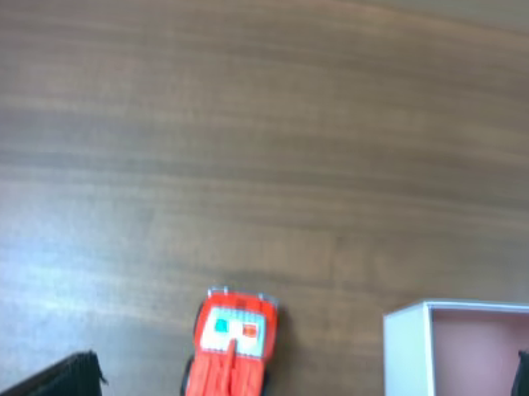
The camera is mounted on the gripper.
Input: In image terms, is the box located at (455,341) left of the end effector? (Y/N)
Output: N.
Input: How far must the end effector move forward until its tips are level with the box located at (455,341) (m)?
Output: It's 0.220 metres.
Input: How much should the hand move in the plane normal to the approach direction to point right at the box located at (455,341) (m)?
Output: You'd move 0.127 metres right and 0.185 metres down.
